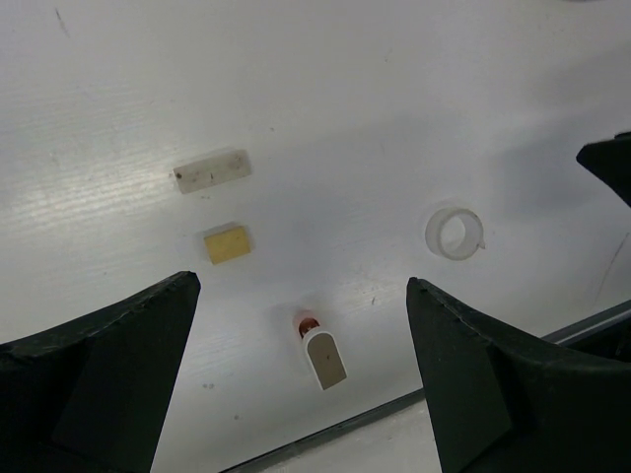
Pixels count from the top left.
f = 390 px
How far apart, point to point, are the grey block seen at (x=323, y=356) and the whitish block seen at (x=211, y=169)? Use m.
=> 0.174
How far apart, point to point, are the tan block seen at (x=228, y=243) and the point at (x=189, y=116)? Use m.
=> 0.102
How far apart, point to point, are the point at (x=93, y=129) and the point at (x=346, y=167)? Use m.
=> 0.198
